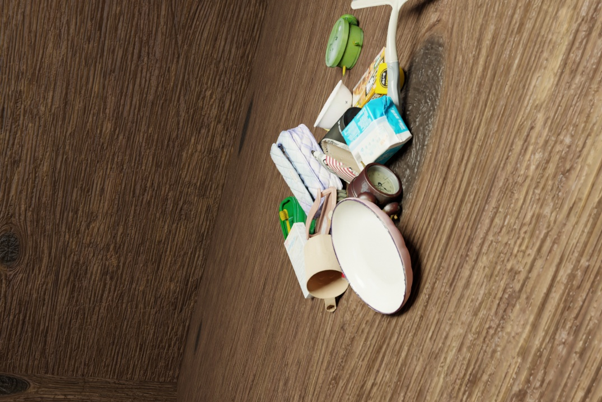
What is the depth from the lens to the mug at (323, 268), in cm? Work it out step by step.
Opposite edges: (308, 238), (335, 309)
Physical size across the view ≈ 15.4 cm
Size in the image = √((335 − 308)² + (309 − 238)²) = 76 px
Focal length ≈ 510 px
Distance from the camera = focal length × physical size ÷ size in the image = 510 × 15.4 ÷ 76 = 103.3 cm
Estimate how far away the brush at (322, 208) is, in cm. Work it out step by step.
Opposite edges: (333, 187), (309, 237)
Physical size across the view ≈ 11.7 cm
Size in the image = √((333 − 309)² + (237 − 187)²) = 55 px
Distance from the camera = focal length × physical size ÷ size in the image = 510 × 11.7 ÷ 55 = 108.5 cm
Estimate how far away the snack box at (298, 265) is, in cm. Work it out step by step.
Opposite edges: (299, 222), (305, 298)
Physical size across the view ≈ 17.5 cm
Size in the image = √((305 − 299)² + (298 − 222)²) = 76 px
Distance from the camera = focal length × physical size ÷ size in the image = 510 × 17.5 ÷ 76 = 117.4 cm
